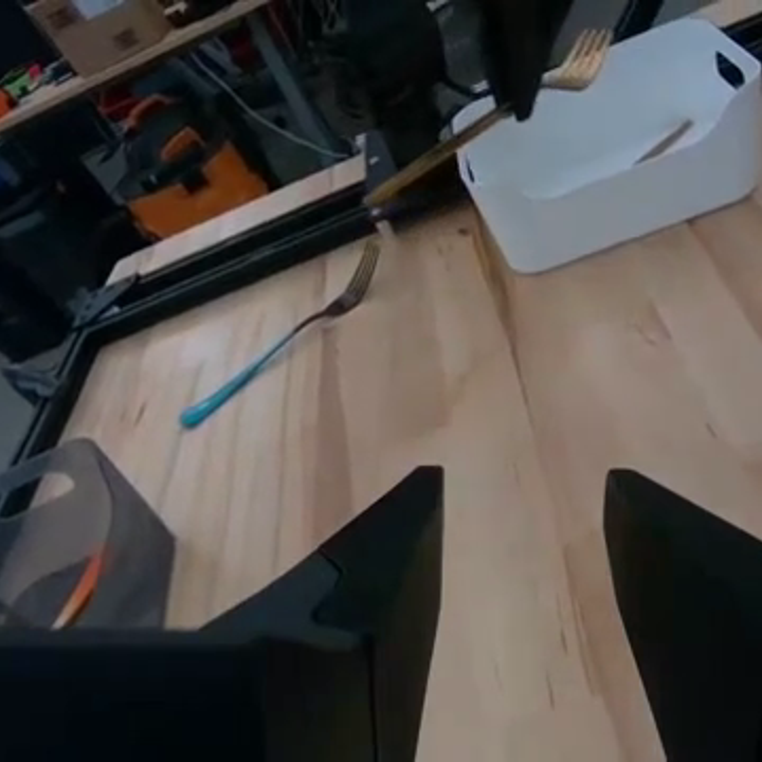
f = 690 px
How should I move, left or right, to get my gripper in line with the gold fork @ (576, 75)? right
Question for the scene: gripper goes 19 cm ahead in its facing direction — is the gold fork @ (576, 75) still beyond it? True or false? True
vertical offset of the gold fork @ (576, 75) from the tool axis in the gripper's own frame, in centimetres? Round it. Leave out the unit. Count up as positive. 9
